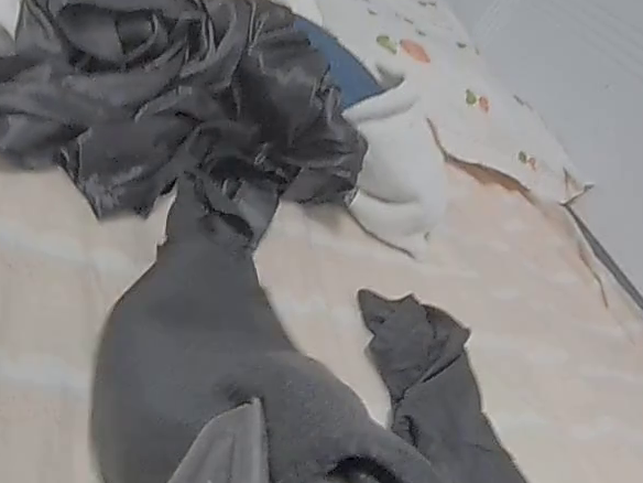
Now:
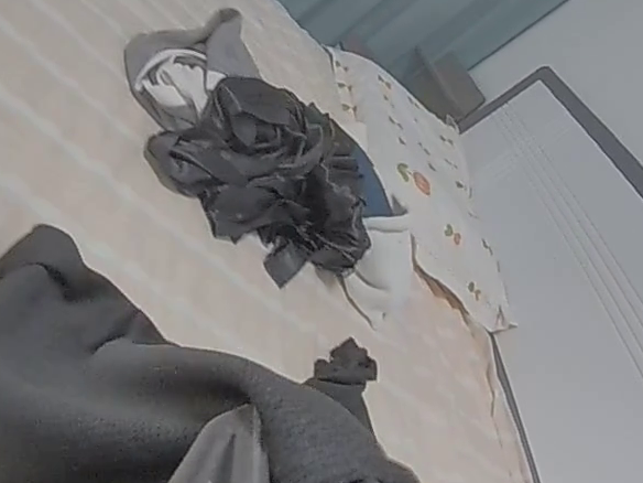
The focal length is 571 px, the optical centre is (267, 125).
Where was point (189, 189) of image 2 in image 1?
[34, 156]
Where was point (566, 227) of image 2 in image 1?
[605, 46]
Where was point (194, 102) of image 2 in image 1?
[3, 23]
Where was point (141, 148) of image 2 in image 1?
out of view
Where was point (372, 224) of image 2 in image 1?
[360, 114]
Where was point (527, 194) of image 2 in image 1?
[544, 27]
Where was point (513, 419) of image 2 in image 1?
[632, 300]
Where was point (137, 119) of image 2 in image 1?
out of view
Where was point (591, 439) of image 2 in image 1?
out of view
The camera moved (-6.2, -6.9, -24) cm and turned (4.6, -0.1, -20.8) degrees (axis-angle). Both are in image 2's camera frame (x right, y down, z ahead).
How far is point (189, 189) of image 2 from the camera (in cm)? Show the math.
Match in image 1: (34, 156)
Lens distortion: too large to triangulate
Depth by eye ≈ 56.5 cm
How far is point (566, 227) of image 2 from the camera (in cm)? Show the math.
Match in image 1: (605, 46)
Lens distortion: too large to triangulate
Depth by eye ≈ 108.9 cm
